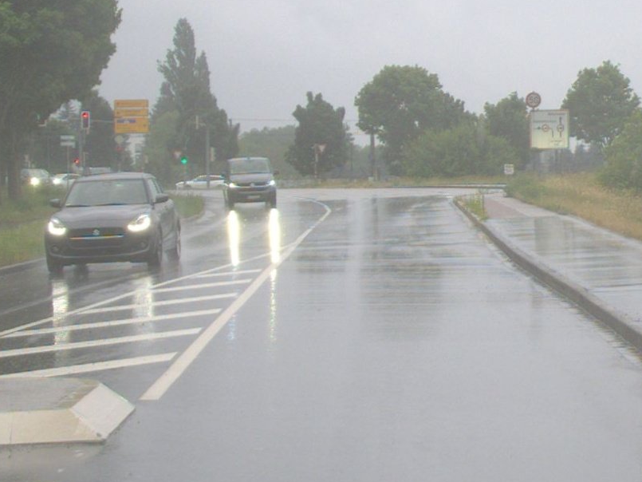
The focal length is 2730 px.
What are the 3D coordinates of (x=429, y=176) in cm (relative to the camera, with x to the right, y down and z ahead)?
(182, -107, 4607)

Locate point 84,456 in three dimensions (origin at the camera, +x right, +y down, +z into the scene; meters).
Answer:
(-1.25, 1.13, 14.64)

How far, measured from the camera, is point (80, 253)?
160 feet

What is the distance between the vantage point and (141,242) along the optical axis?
4234 cm

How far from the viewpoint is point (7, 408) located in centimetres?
1593

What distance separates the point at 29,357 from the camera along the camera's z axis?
22.4 metres

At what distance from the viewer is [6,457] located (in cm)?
1462

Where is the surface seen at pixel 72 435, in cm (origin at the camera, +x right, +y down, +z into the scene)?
(-133, 103, 1476)

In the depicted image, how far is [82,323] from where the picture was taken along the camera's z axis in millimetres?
28144

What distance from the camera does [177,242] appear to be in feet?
140

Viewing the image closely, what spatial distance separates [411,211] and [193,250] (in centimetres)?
467

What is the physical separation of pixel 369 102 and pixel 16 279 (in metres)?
7.79

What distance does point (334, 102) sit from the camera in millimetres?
45992

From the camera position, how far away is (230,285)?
34.1 metres
